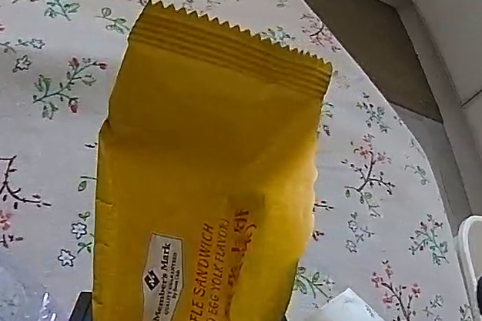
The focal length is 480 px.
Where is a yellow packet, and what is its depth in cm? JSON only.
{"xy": [209, 137], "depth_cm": 10.3}
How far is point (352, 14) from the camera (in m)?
1.015
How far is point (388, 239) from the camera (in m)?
0.345
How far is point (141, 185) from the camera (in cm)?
10.3
